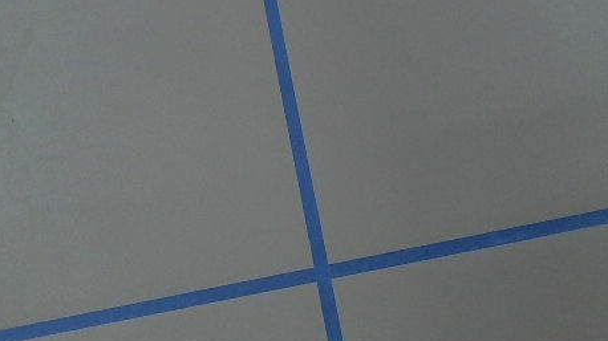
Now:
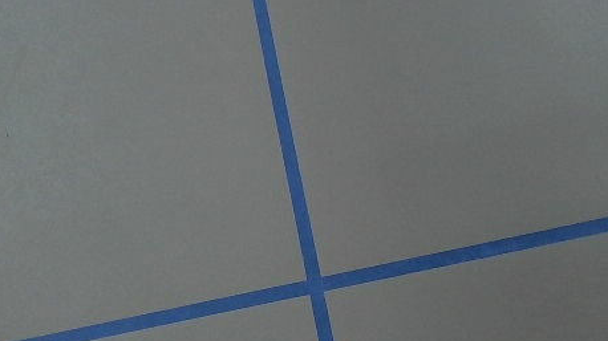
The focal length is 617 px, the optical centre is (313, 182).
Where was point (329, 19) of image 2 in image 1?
[338, 4]
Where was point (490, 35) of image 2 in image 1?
[501, 21]
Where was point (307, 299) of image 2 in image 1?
[314, 286]
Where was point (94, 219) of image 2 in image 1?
[100, 205]
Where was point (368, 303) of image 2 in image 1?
[375, 291]
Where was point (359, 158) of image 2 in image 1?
[367, 145]
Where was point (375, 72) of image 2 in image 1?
[384, 58]
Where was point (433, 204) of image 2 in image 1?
[442, 192]
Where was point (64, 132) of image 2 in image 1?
[69, 116]
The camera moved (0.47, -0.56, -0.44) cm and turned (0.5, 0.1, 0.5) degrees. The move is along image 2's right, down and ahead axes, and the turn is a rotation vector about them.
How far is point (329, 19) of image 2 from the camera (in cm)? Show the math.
In image 1: (338, 4)
Lens distortion: small
Corrected for the turn = (338, 4) rotated by (-0.5, -0.1, -0.5) degrees = (335, 10)
Disparity in y = 10 − 19 = -9 px, too small to triangulate
Estimated depth ≈ 47.2 cm
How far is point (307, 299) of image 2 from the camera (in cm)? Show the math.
In image 1: (314, 286)
Lens distortion: small
Corrected for the turn = (314, 286) rotated by (-0.5, -0.1, -0.5) degrees = (314, 292)
Disparity in x = 314 − 307 = 7 px, too small to triangulate
Estimated depth ≈ 42.5 cm
